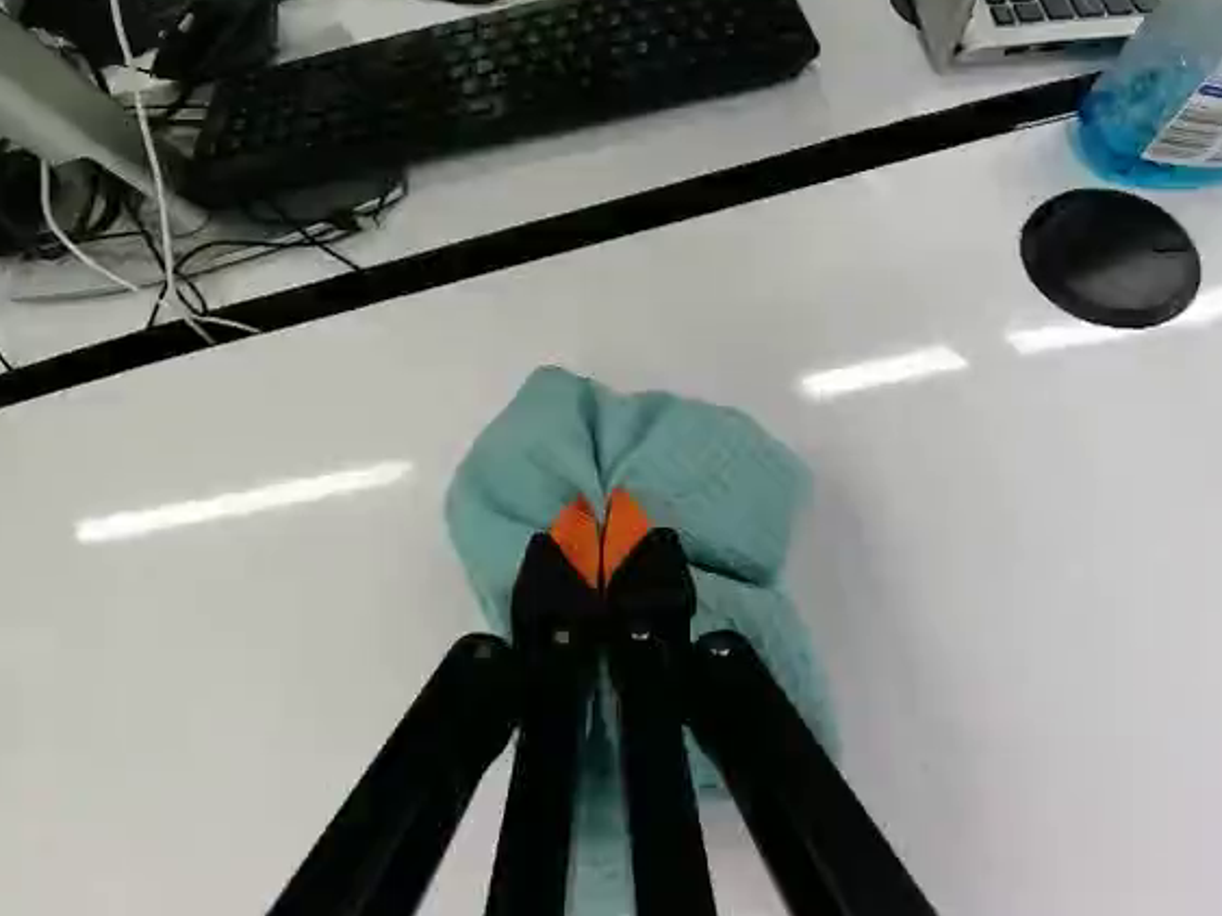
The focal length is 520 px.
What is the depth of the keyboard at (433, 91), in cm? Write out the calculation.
Real span ≈ 43.4 cm
Endpoints: (195, 145), (799, 10)
Apparent span = √((799 - 195)² + (145 - 10)²) = 619 px
Depth = focal length · real span / apparent span = 520 · 43.4 / 619 = 36.5 cm
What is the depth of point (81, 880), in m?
0.27
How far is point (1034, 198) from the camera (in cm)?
30.0
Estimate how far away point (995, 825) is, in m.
0.21
